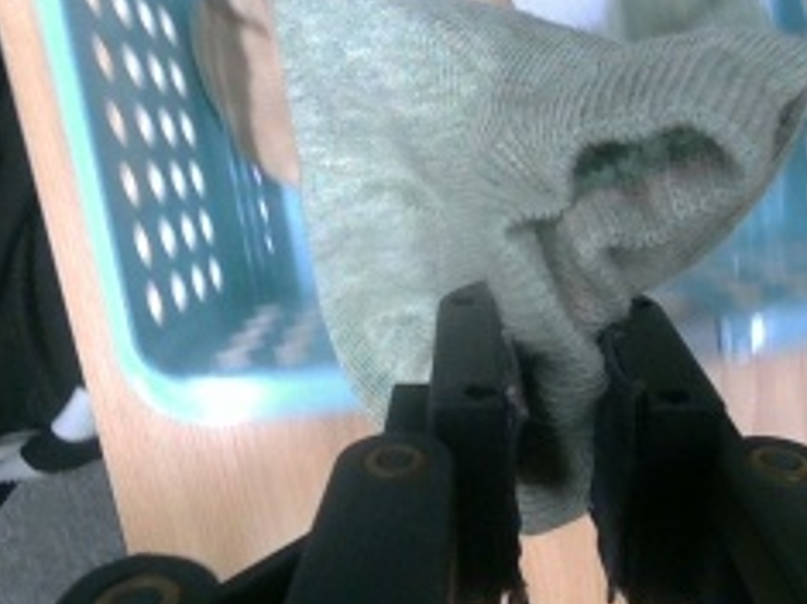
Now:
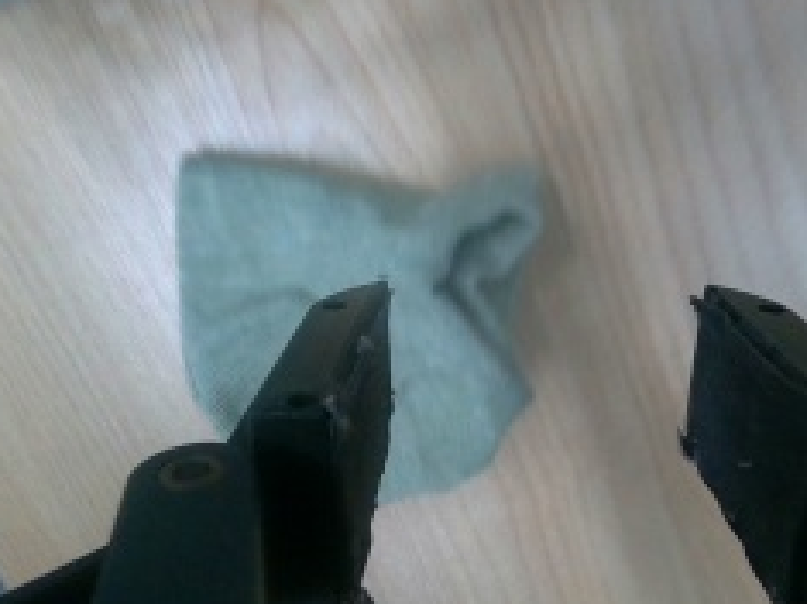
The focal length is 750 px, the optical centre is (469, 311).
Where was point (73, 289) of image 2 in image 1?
[268, 470]
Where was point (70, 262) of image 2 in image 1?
[271, 454]
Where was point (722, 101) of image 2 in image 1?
hidden
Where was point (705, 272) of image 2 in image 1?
hidden
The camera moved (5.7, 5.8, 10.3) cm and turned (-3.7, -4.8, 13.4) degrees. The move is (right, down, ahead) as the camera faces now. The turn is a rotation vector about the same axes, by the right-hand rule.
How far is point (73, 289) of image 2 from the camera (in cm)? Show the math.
Same point in image 1: (268, 470)
Lens distortion: small
Without the rotation = (268, 470) rotated by (3.7, 4.8, -13.4) degrees = (371, 452)
Disparity in x = 371 - 73 = 298 px
Pixels from centre = 371 - 469 = -98 px
Depth = (focal length * move right - pixels from centre * move ahead) / disparity = (750 * 5.7 - (-98) * 10.3) / 298 = (4275 - (-1009.4)) / 298 = 5284.4 / 298 = 17.7 cm
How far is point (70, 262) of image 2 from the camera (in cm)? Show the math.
Same point in image 1: (271, 454)
Lens distortion: small
Without the rotation = (271, 454) rotated by (3.7, 4.8, -13.4) degrees = (370, 436)
Disparity in x = 370 - 70 = 300 px
Pixels from centre = 370 - 469 = -99 px
Depth = (focal length * move right - pixels from centre * move ahead) / disparity = (750 * 5.7 - (-99) * 10.3) / 300 = (4275 - (-1019.7)) / 300 = 5294.7 / 300 = 17.6 cm
